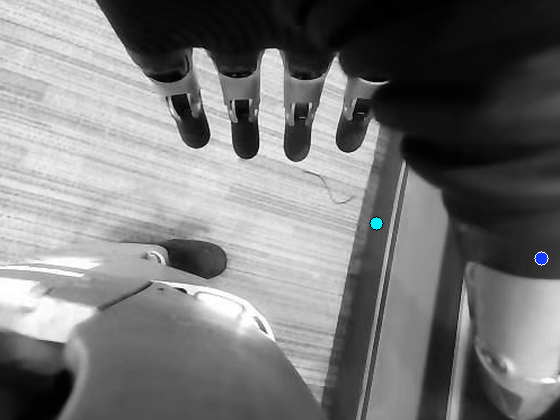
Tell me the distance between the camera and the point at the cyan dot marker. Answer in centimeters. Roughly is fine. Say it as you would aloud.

Fifty-nine centimetres.

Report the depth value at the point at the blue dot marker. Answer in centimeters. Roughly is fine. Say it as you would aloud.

Seven centimetres.

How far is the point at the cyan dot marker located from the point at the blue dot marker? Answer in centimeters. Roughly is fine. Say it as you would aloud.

Fifty-three centimetres.

